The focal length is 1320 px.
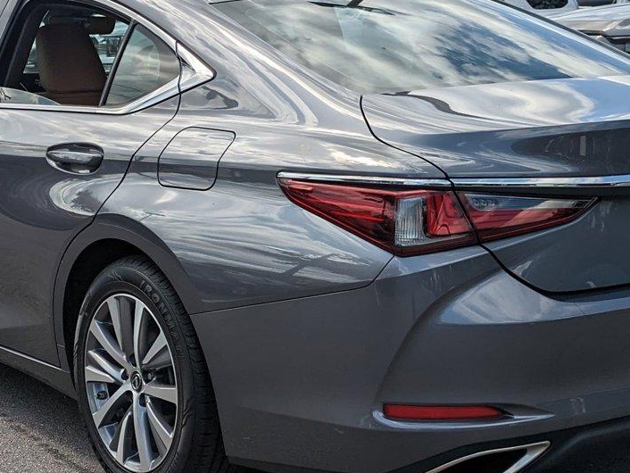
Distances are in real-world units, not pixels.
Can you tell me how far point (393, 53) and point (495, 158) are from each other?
85 centimetres

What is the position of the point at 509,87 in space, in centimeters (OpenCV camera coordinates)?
(55, -42, 375)

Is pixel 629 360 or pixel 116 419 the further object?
pixel 116 419

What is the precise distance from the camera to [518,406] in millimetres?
3200

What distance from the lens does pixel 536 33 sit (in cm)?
450

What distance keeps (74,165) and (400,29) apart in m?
1.11

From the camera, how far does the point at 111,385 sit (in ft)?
13.2

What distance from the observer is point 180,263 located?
3.61 meters

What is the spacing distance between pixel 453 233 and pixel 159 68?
1.35 m

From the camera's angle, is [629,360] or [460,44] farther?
[460,44]

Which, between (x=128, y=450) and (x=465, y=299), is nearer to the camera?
(x=465, y=299)

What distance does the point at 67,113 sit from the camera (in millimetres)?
4313

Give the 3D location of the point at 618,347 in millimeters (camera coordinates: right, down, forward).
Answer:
(745, 273, 3284)

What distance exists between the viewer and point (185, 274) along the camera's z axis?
11.8 ft

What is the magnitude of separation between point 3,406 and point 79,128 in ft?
4.40

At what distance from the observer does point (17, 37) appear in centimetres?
479

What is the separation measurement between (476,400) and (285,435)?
537 millimetres

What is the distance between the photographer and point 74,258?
4.07m

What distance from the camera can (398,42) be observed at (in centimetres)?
406

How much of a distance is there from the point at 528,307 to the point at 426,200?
351 mm

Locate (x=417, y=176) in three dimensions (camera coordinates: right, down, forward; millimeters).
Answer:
(245, -145, 3198)
